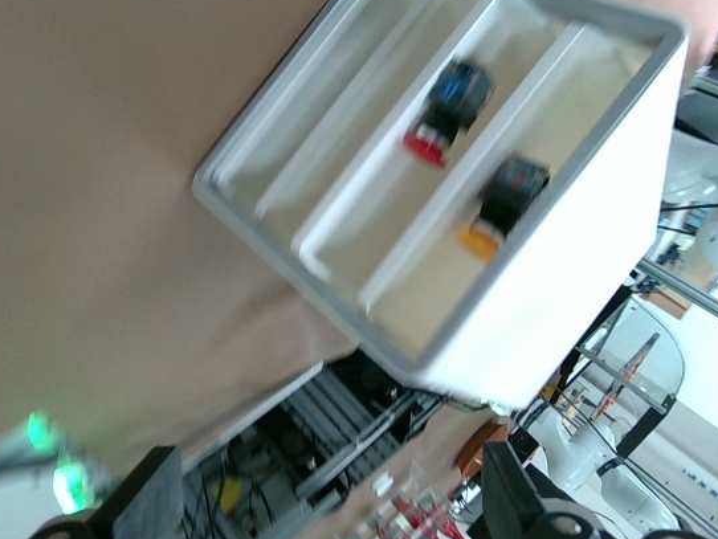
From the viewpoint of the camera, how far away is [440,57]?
0.38m

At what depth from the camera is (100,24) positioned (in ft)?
1.16

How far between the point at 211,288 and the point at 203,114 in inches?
7.92

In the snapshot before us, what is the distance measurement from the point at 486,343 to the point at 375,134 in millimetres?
175

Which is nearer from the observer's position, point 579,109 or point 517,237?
point 517,237

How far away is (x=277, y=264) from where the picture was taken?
0.39 meters

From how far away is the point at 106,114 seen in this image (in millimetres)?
393

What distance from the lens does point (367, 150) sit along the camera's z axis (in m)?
0.38

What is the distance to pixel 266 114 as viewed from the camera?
1.516 ft

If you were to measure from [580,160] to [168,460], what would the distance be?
29.1 cm

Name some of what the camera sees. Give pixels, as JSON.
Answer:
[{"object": "lowest drawer", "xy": [325, 102]}]

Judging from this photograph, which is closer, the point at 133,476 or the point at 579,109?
the point at 133,476

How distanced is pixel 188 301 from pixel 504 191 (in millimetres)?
358

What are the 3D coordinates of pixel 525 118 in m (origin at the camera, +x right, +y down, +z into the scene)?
(0.120, -0.109, 0.364)

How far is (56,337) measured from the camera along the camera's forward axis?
1.548ft

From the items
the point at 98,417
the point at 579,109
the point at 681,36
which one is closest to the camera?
the point at 681,36

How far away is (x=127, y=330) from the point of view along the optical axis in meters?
0.52

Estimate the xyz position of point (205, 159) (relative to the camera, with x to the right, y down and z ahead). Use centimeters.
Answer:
(-14.1, -10.2, 47.4)
